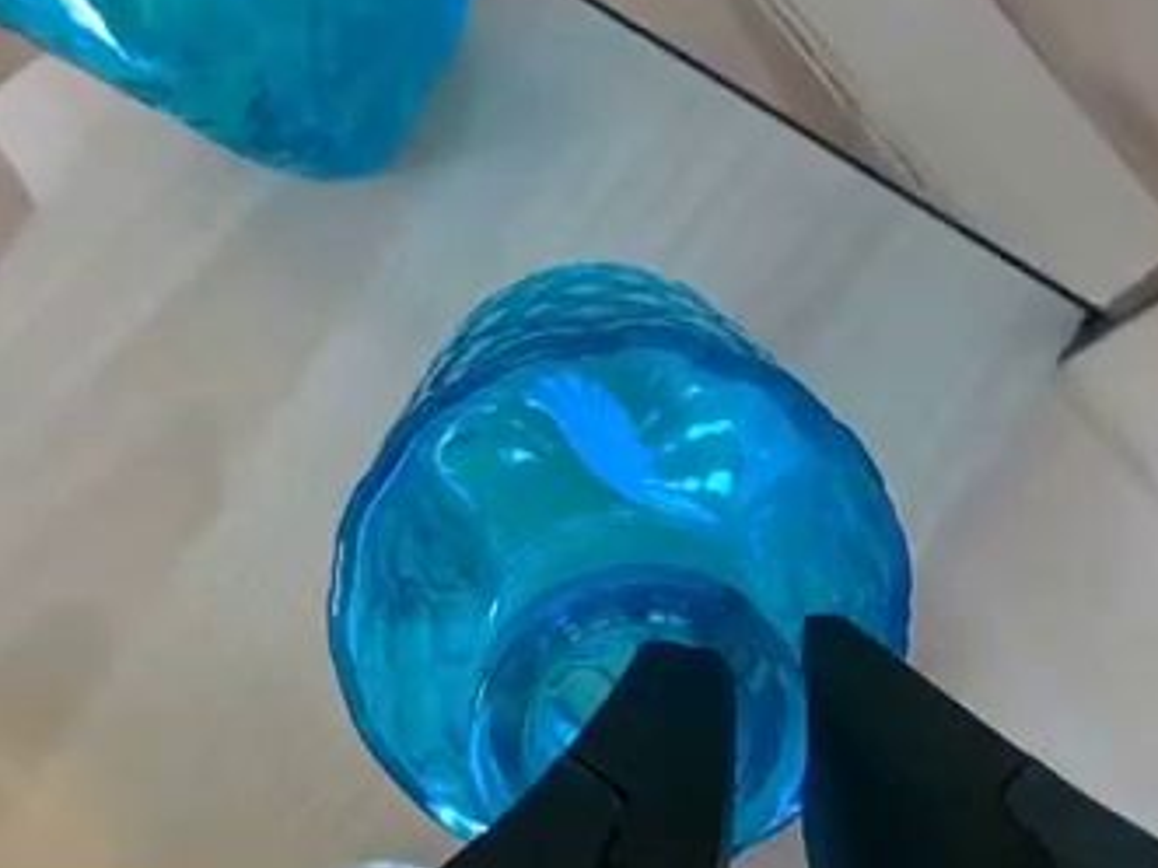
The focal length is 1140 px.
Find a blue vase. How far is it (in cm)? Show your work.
Location: (620, 495)
Edge pixels: (455, 827), (767, 358)
Apparent size = √((767 − 455)² + (827 − 358)²) = 563 px
Physical size ≈ 5.5 cm
Depth = focal length × physical size / apparent size = 1140 × 5.5 / 563 = 11.1 cm
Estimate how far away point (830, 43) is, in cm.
27.6
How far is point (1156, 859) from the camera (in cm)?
6.3
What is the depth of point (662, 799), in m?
0.07
